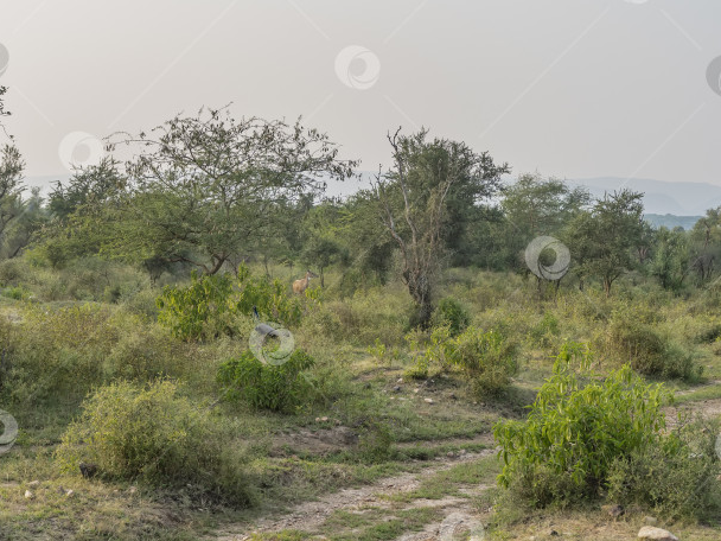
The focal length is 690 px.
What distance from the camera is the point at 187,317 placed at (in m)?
13.1

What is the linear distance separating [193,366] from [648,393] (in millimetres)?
6892

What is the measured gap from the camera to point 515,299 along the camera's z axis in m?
25.4

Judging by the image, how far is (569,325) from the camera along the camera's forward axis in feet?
60.0

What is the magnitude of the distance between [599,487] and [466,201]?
24699 millimetres

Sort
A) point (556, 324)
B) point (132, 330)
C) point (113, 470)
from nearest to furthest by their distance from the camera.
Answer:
point (113, 470)
point (132, 330)
point (556, 324)

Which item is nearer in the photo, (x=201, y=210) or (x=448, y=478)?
(x=448, y=478)

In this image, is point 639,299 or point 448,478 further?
point 639,299

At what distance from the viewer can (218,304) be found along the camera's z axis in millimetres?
13110

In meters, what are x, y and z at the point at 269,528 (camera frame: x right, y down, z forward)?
(-0.79, 2.23, 5.95)

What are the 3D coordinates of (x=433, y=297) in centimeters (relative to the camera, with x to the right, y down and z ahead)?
(199, 73, 1896)

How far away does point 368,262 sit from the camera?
93.2 ft

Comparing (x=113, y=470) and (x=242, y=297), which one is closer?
(x=113, y=470)

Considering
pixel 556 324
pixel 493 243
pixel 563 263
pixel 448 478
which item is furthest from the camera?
pixel 493 243

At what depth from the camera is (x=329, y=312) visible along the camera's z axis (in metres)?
15.8

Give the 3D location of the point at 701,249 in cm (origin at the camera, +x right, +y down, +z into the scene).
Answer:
(2119, -129, 4365)

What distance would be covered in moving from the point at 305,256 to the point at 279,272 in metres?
1.66

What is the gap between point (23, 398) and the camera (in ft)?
29.0

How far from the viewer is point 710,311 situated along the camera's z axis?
76.5 ft

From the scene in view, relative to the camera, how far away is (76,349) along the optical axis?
1005 cm

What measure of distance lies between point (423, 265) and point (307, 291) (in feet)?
13.1

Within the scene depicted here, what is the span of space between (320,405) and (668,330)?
969cm

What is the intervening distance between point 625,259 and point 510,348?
1700 cm
